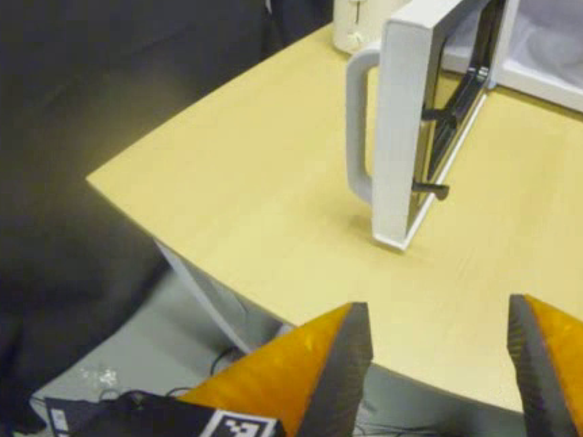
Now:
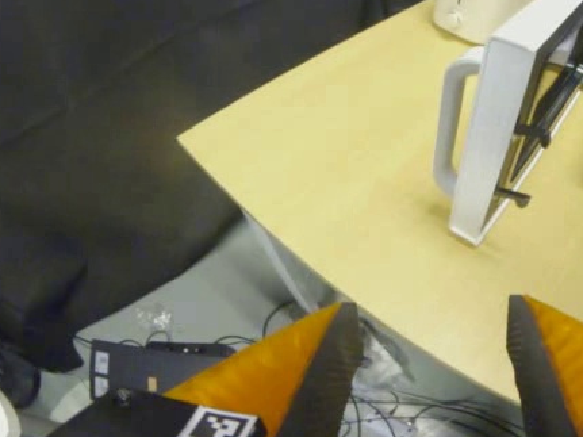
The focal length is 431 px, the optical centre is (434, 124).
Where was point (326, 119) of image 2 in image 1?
[235, 145]
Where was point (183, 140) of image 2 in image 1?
[95, 179]
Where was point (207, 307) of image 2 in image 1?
[150, 362]
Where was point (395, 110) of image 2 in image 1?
[302, 130]
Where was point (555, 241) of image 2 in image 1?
[484, 239]
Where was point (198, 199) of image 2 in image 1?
[118, 250]
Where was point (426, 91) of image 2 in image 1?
[332, 106]
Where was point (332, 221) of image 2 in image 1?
[253, 244]
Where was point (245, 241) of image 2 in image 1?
[173, 292]
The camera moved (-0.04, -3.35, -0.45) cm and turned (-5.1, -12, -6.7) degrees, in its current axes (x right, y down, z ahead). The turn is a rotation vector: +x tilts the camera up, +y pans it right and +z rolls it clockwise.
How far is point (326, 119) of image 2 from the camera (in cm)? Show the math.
Same point in image 1: (235, 145)
Lens distortion: too large to triangulate
Depth ≈ 55.0 cm
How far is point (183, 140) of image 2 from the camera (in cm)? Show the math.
Same point in image 1: (95, 179)
Lens distortion: too large to triangulate
Depth ≈ 49.6 cm
